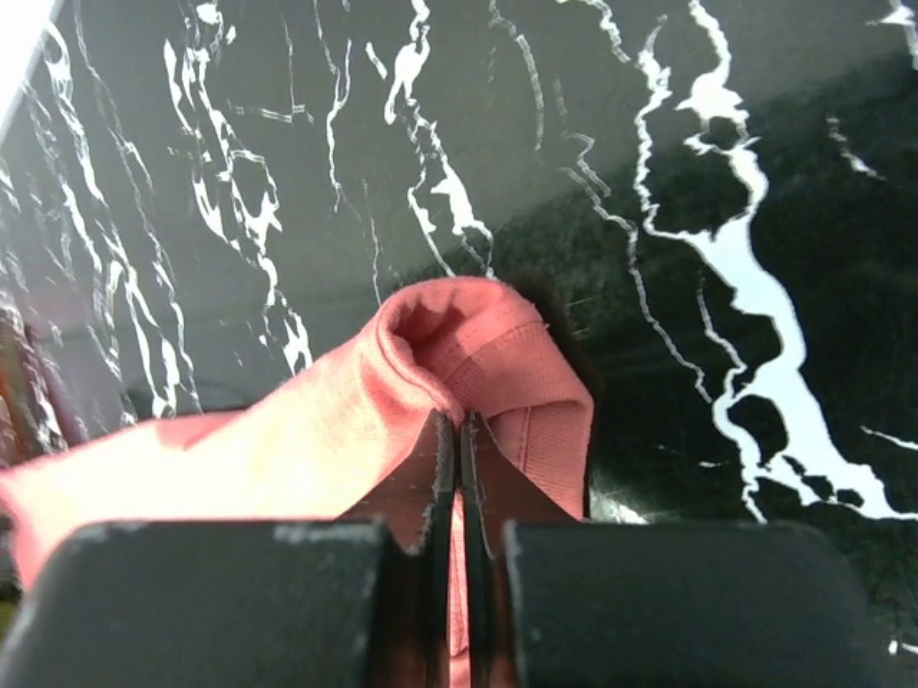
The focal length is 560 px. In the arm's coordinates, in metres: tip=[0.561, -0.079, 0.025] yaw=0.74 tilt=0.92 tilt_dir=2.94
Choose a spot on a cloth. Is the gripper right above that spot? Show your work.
Cloth: pixel (456, 344)
Spot straight below the gripper: (483, 413)
Error right in the picture ≈ -0.004 m
Error up in the picture ≈ 0.020 m
Picture right, in the arm's axes = (cos(yaw), sin(yaw)) = (cos(0.74), sin(0.74)) = (0.738, 0.674)
Picture up, in the arm's axes = (-sin(yaw), cos(yaw)) = (-0.674, 0.738)
Move = error right · picture right + error up · picture up = -0.004 · (0.738, 0.674) + 0.020 · (-0.674, 0.738) = (-0.016, 0.012) m
Target = tip + move = (0.561, -0.079) + (-0.016, 0.012) = (0.545, -0.067) m
Distance to move = √((-0.016)² + 0.012²) = 0.02000 m
Lined up (within 0.02 m)? 0.02000 ≥ 0.02, so no
